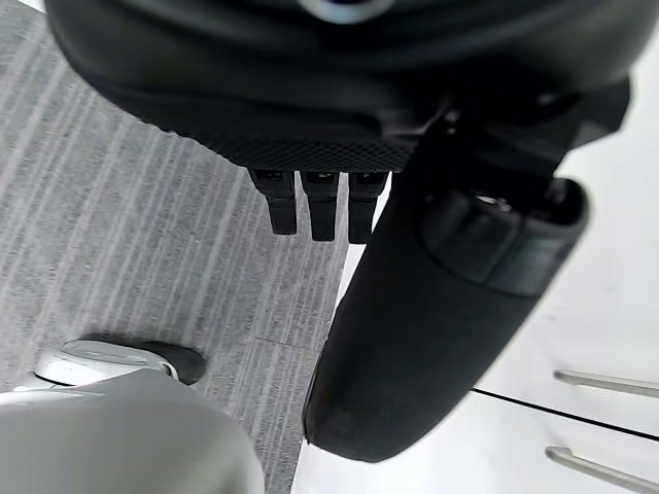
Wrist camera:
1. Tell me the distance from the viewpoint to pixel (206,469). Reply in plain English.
About 13.7 cm from the camera.
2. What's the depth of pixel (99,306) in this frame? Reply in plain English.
Its depth is about 50.6 cm.
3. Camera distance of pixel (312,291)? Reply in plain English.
The depth is 67.7 cm.
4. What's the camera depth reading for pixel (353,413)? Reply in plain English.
About 6.5 cm from the camera.
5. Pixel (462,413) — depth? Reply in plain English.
Approximately 34.1 cm.
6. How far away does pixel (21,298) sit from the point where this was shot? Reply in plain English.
Roughly 46.1 cm from the viewpoint.
